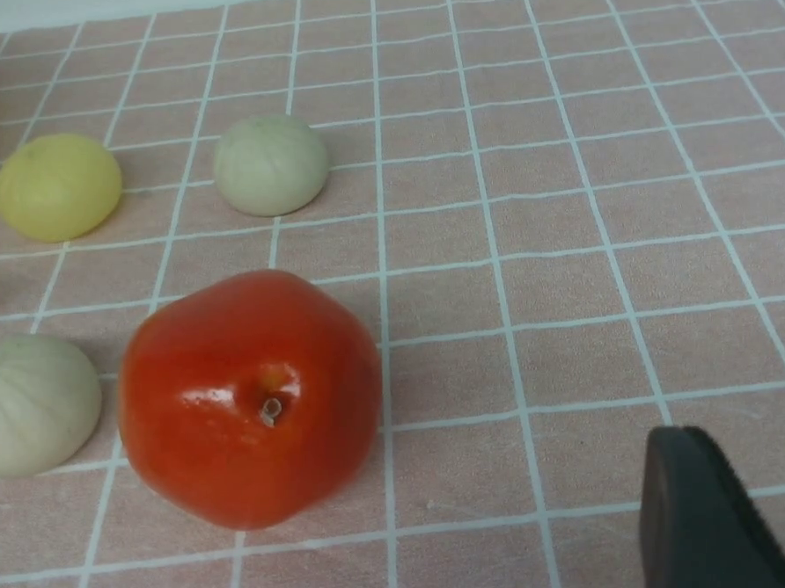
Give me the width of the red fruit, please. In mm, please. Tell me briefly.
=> Approximately 77 millimeters.
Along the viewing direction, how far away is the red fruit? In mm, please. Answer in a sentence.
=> It's 212 millimeters away.
